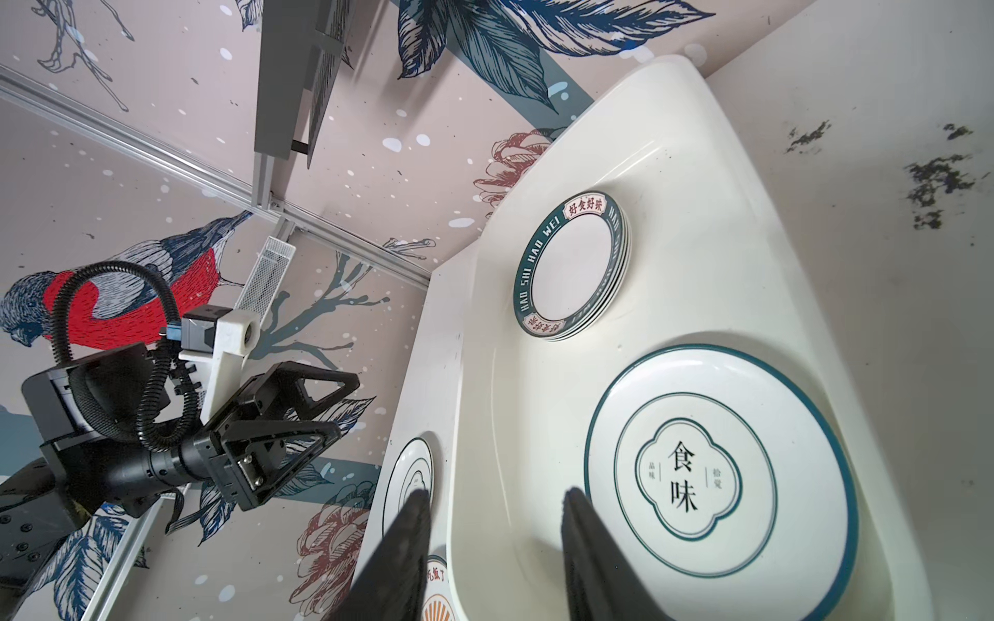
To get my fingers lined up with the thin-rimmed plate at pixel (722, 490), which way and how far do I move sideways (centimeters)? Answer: 15.8 to the right
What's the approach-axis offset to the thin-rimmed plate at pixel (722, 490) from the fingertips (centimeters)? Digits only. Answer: 9.7
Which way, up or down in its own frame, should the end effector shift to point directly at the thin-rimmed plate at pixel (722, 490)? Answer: down
